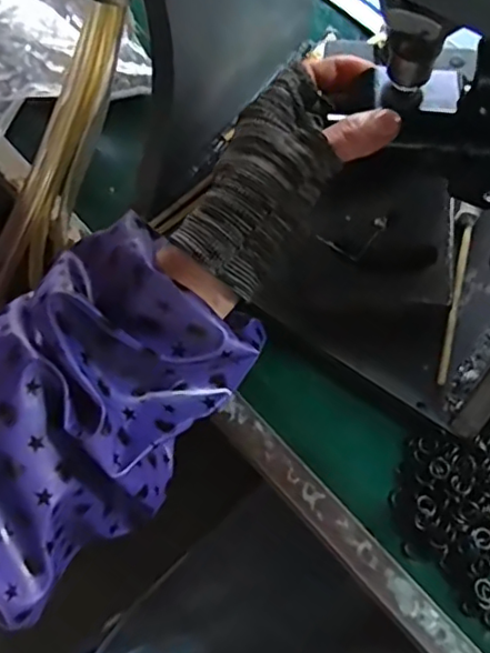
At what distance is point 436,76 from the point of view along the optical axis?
0.308 metres

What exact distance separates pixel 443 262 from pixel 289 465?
0.501ft

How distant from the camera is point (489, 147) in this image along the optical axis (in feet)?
0.964

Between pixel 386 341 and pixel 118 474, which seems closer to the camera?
pixel 118 474

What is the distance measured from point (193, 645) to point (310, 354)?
232 millimetres

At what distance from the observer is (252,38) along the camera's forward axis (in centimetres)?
41.4

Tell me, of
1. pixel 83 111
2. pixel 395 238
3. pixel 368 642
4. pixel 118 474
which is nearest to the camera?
pixel 118 474

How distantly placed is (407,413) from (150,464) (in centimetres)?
15.5

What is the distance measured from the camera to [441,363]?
14.71 inches

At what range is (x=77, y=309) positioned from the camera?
28.0 cm

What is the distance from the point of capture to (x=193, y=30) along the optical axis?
351mm

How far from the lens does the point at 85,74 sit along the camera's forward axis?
33.1 centimetres

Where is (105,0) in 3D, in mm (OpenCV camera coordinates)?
(-66, -154, 303)

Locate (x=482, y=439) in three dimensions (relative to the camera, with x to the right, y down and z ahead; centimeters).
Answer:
(13.7, 6.5, 36.1)

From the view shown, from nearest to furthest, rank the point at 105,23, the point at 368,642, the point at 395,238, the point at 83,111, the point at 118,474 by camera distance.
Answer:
the point at 118,474
the point at 105,23
the point at 83,111
the point at 395,238
the point at 368,642

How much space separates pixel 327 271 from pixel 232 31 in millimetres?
158

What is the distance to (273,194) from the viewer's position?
0.281m

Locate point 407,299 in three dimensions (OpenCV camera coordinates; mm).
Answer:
(98, -17, 379)

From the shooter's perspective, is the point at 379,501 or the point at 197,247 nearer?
the point at 197,247

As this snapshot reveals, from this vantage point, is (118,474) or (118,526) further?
(118,526)

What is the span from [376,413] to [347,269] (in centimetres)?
8.9

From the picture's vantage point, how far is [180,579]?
523mm

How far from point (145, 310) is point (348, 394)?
16.0 cm
